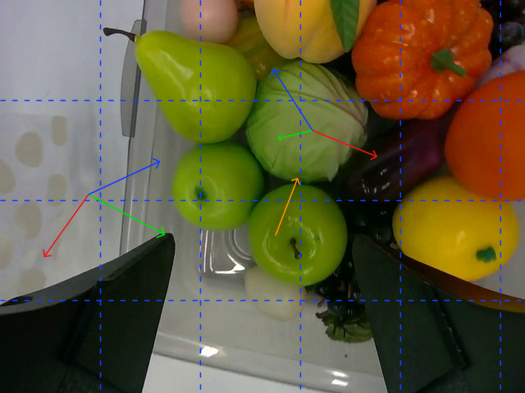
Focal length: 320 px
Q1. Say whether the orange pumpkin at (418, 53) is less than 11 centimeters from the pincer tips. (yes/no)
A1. No

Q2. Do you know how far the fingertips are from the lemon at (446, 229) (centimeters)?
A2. About 13.8 centimeters

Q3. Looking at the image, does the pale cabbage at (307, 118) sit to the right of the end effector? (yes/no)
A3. Yes

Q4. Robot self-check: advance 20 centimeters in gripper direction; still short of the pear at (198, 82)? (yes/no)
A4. No

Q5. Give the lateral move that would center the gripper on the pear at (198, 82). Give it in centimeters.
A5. Left by 4.2 centimeters

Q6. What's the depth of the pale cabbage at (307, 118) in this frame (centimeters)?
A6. About 22.6 centimeters

